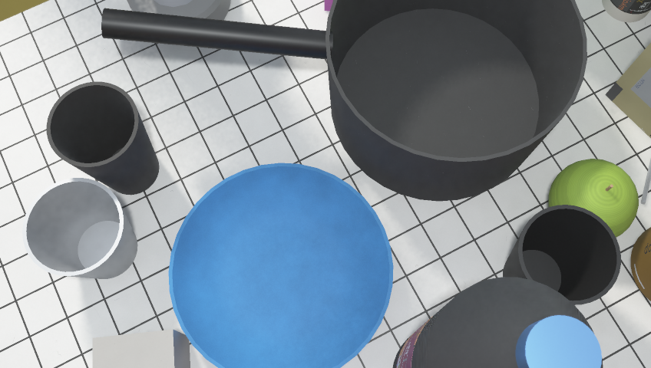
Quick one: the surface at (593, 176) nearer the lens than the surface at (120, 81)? yes
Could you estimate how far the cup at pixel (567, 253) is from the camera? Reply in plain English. Somewhere near 57.3 centimeters.
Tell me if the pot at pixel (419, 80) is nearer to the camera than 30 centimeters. no
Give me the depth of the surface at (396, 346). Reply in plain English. Its depth is about 58.2 centimeters.
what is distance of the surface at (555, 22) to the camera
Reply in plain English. Close to 58.0 centimeters.
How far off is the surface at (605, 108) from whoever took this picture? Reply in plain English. About 64.3 centimeters from the camera.
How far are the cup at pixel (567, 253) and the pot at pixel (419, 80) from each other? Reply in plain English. Around 20.3 centimeters, point to point.
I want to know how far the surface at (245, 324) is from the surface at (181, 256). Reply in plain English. Just about 7.8 centimeters.
